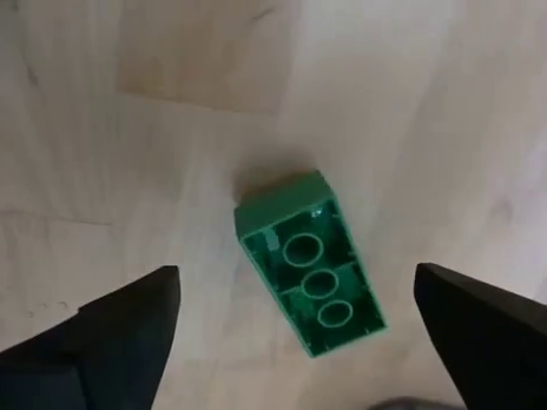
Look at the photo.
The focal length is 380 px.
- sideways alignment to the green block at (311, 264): 0.006 meters right
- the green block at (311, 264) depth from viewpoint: 0.123 meters
